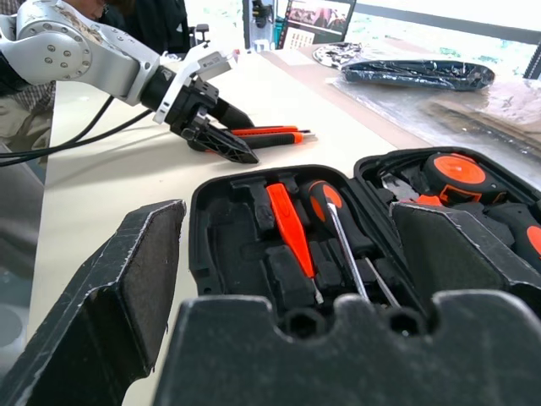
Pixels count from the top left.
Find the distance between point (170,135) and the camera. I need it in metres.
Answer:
about 0.415 m
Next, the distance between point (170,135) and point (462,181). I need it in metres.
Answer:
about 0.323 m
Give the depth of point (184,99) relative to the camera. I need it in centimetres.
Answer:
about 33.1 cm
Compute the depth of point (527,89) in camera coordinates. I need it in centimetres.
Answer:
about 51.5 cm
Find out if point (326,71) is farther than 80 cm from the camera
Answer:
no
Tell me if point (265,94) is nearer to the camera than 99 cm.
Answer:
yes
